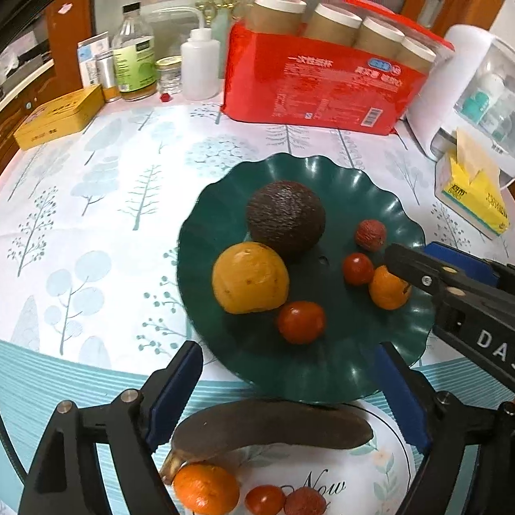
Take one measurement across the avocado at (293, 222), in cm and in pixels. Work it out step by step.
Physical size ≈ 6.3 cm
Edges: (252, 195), (319, 239)
Size in pixels = √((319 − 252)² + (239 − 195)²) = 80 px
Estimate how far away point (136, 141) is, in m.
0.262
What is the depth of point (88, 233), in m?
0.200
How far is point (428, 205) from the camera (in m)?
0.306
